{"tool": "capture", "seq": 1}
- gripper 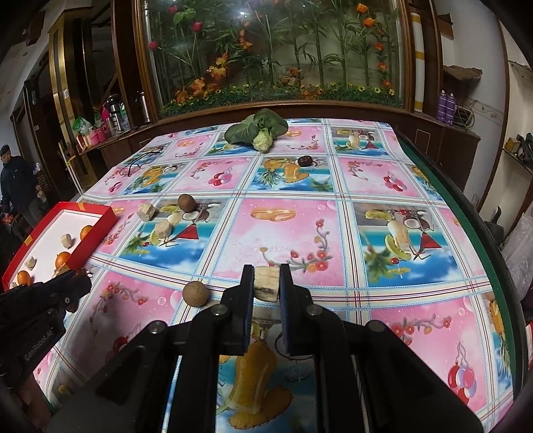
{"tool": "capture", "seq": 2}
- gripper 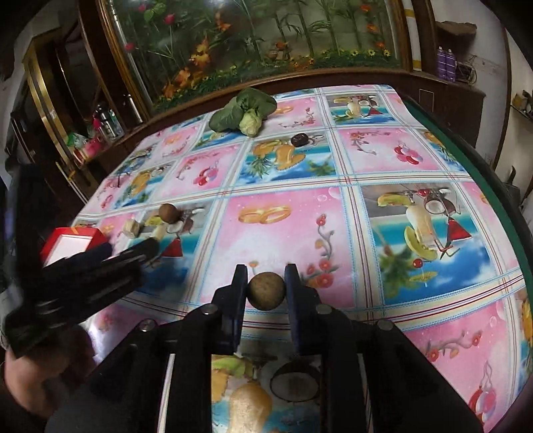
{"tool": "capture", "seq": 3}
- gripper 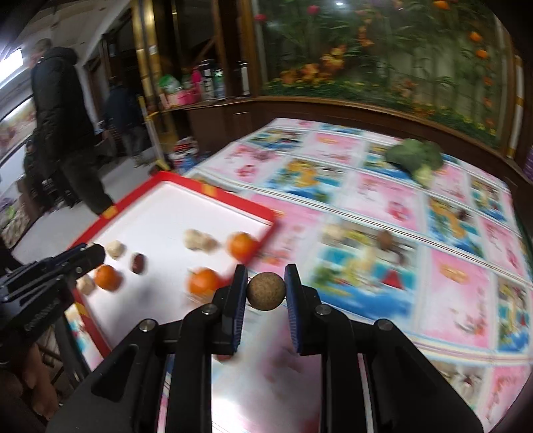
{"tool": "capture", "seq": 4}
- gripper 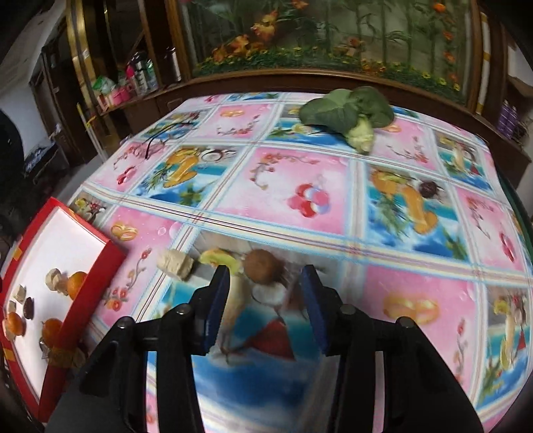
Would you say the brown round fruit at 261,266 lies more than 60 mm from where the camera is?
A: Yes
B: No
A: Yes
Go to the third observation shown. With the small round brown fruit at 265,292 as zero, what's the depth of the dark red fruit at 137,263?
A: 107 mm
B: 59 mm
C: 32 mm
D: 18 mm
A: 107 mm
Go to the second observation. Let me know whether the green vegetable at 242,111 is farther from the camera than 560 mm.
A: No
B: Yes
A: No
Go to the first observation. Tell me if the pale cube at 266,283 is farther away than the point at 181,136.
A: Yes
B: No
B: No
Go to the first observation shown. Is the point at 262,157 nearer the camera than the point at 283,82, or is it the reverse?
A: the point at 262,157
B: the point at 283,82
A: the point at 262,157
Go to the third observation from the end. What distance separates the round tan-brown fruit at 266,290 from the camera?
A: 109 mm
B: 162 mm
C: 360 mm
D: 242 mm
A: 109 mm
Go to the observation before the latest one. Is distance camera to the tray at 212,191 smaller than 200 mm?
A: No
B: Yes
A: No
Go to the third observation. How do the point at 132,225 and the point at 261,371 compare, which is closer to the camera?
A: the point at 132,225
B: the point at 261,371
B: the point at 261,371
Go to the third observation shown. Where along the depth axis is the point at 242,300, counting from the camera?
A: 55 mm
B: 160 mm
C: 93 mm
C: 93 mm
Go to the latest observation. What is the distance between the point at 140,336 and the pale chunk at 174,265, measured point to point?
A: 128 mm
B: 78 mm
B: 78 mm
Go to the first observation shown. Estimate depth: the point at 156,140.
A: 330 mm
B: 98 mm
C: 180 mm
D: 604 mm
D: 604 mm
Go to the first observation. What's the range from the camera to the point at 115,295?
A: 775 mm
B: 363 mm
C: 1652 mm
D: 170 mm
D: 170 mm
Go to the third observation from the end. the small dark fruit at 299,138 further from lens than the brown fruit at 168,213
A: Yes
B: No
A: Yes
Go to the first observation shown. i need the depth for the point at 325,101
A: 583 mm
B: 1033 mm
B: 1033 mm
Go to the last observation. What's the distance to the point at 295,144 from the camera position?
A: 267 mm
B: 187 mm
A: 267 mm
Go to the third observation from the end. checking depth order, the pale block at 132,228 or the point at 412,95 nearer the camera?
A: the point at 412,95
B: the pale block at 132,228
B: the pale block at 132,228
